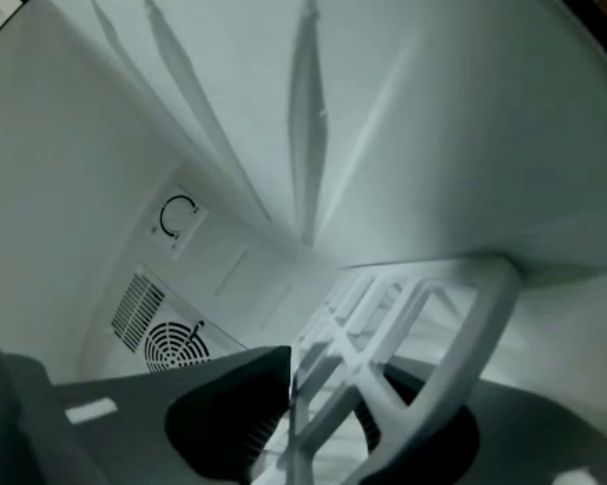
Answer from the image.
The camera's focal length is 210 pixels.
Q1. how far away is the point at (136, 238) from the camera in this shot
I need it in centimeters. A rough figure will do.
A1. 21 centimeters

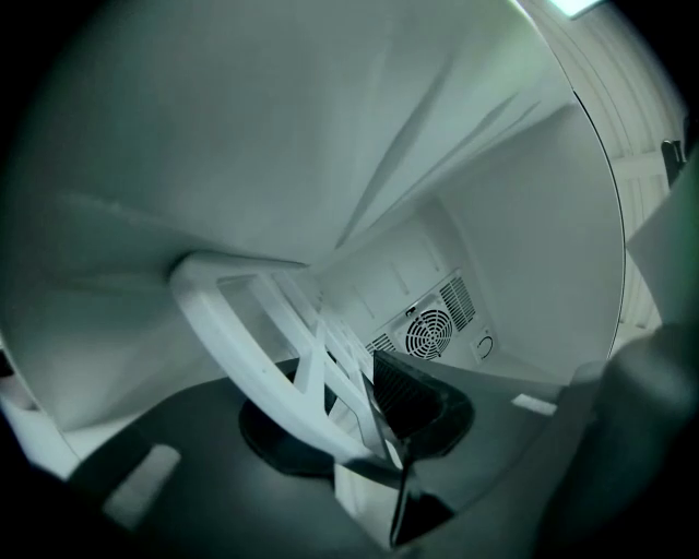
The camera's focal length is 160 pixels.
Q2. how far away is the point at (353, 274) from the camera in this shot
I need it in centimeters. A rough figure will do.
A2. 21 centimeters

